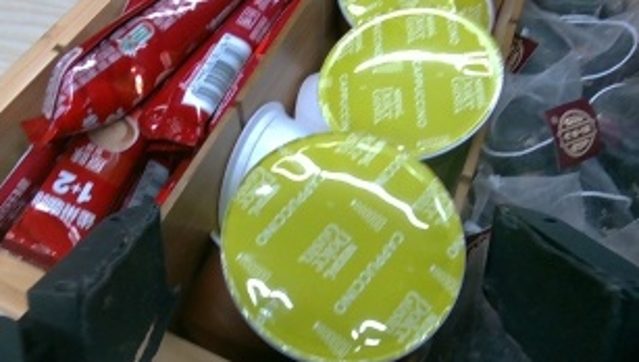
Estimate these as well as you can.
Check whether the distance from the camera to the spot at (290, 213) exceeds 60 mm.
Yes
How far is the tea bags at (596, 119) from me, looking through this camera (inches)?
6.0 in
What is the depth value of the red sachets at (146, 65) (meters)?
0.146 m
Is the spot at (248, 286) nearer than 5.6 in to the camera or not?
Yes
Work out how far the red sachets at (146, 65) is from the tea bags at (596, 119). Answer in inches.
5.8 in
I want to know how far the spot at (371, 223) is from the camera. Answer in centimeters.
10.0 cm
